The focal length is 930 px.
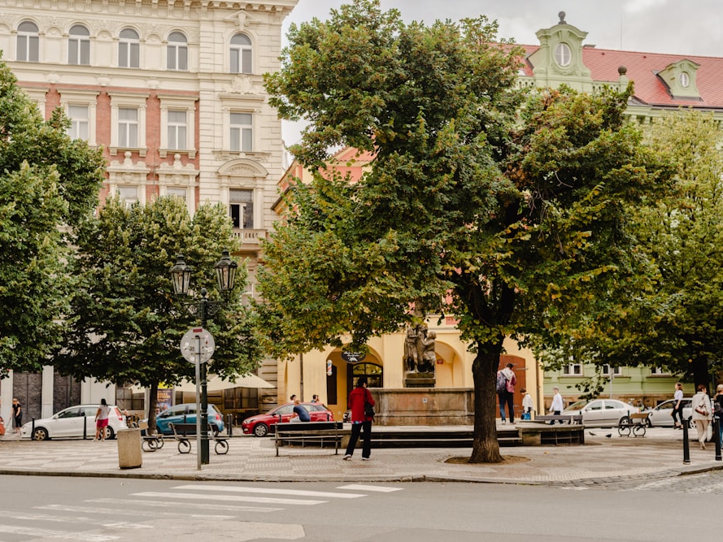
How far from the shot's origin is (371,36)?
17.5 metres

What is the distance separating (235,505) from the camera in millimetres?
12510

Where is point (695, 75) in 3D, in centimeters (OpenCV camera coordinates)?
(1796, -1049, 5005)

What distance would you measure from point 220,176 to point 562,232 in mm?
25407

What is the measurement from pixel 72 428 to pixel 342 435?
16365mm

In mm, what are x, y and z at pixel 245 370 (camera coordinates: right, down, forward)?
(-4401, 3785, 34926)

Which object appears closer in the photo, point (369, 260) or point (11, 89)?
point (369, 260)

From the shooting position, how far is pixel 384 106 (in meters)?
16.9

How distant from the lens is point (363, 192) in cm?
1688

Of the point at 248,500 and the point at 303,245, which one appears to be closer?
the point at 248,500

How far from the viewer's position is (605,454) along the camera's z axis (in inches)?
840

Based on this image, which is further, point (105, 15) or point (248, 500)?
point (105, 15)

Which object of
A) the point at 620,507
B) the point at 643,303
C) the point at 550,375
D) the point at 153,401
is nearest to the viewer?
the point at 620,507

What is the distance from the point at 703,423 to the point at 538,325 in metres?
7.10

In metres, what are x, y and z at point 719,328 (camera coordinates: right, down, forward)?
(9.23, 1.49, 24.05)

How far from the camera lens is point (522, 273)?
57.9 ft

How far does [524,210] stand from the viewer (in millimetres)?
18358

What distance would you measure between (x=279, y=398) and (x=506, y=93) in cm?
2578

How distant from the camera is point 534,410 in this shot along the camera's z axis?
134ft

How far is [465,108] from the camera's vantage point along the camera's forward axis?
17.2 meters

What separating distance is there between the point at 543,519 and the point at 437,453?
10.4m

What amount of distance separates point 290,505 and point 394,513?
1650 millimetres

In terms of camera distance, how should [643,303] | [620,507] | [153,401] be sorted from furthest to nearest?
[153,401], [643,303], [620,507]
